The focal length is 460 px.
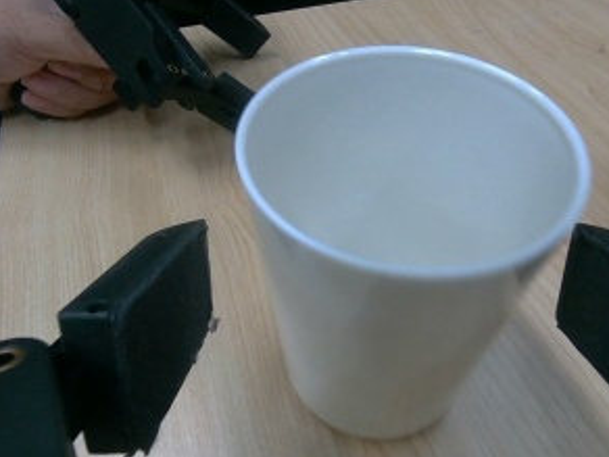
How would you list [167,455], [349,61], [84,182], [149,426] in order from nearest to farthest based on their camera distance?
[149,426], [349,61], [167,455], [84,182]

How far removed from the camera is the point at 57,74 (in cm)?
24.8

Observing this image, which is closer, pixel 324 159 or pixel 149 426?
pixel 149 426

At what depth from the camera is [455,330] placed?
8.8 cm

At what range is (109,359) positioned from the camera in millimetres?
65

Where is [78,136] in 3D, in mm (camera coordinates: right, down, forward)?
(-129, -53, 269)

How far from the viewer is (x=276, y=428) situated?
0.508 feet

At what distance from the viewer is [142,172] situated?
0.805 ft

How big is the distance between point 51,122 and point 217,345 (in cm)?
18.9

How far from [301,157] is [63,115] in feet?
0.687

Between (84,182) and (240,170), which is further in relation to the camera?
(84,182)

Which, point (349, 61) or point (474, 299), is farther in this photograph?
point (349, 61)

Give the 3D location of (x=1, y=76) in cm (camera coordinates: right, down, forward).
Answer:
(-15.4, -7.8, 24.1)

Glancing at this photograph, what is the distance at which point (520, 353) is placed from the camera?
6.55 inches

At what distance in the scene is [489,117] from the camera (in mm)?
113

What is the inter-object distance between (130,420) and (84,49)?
206mm

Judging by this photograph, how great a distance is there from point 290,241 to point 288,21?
32.3 centimetres

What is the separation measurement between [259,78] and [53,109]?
123 mm

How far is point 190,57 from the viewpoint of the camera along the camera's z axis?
21.2 centimetres

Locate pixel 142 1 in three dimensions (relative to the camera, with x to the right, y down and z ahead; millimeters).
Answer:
(-73, -104, 211)

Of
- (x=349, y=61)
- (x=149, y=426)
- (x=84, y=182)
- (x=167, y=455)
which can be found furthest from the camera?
(x=84, y=182)

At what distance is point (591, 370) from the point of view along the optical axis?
16.0 centimetres

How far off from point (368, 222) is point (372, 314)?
0.059 m
